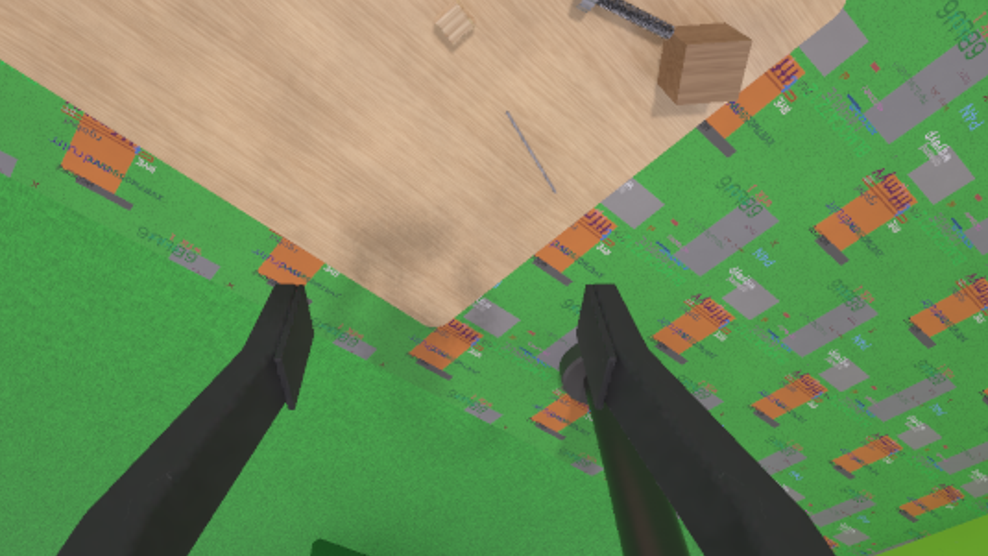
- Is it a move to the right to line the TCP up with the bolt at pixel (617, 6)?
(a) No (b) Yes
- b
- In which direction and by how much should the end effector translate sideways to align with the cube at pixel (704, 63)?
(a) left by 166 millimetres (b) right by 166 millimetres
- b
- Could you tell me how far to the left or right the spot at (676, 302) is from the fingers?
(a) right by 224 millimetres (b) left by 224 millimetres
- a
- Is the gap between the fingertips and the driver bit at pixel (530, 150) smaller than 600 millimetres?
(a) No (b) Yes
- b
- How far left/right must the TCP travel to sit in line with the cube at pixel (455, 21)? A rough figure will do.
- right by 7 millimetres
- How much farther forward along the tool axis is the cube at pixel (704, 63) than the fingertips?
(a) 412 millimetres (b) 241 millimetres
- b
- How far must I push the gripper forward so the fingertips line up with the cube at pixel (455, 21)?
(a) 446 millimetres (b) 755 millimetres (c) 263 millimetres (d) 155 millimetres
- c
